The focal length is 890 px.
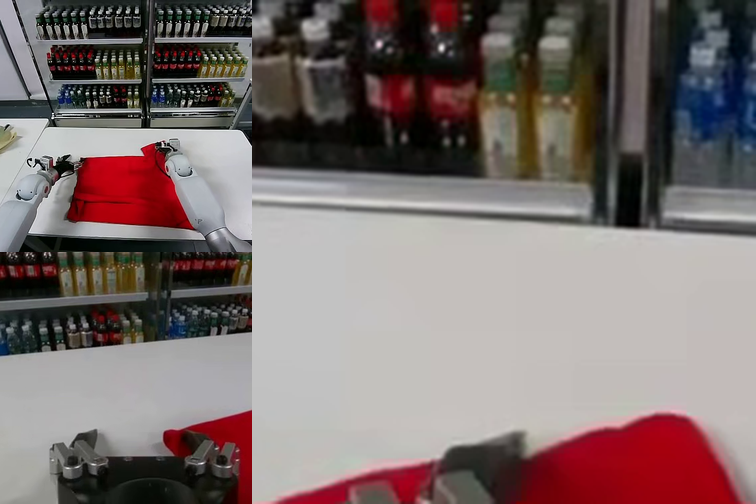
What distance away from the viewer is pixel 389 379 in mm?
248

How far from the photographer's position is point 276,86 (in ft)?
3.938

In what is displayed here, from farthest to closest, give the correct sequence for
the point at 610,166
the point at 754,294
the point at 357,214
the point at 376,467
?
the point at 610,166 > the point at 357,214 > the point at 754,294 > the point at 376,467

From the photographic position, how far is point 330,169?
122.9 cm

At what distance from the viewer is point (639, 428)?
0.734ft

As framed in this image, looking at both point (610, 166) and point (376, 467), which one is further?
point (610, 166)

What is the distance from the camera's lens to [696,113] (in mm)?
1112

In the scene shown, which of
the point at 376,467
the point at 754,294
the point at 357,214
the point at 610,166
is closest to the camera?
the point at 376,467

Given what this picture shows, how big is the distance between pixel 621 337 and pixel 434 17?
0.951 metres

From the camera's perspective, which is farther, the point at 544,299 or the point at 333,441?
the point at 544,299

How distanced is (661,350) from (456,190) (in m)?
0.933

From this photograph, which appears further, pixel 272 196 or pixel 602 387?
pixel 272 196

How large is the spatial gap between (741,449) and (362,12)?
110.7 centimetres

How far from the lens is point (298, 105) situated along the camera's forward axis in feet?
3.990

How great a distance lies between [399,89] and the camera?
1.180 m

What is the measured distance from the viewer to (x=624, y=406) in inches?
9.15

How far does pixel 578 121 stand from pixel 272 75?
37.8cm

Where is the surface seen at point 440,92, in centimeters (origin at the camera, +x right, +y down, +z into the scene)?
(-7.3, -19.9, 117.1)

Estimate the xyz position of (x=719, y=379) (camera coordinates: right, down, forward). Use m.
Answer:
(0.060, 0.035, 0.238)

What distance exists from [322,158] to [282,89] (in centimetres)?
9.8

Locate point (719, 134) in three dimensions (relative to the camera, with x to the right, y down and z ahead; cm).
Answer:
(27.8, -15.2, 112.2)

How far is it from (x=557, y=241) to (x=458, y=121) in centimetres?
90.3

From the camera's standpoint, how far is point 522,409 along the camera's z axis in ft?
0.769
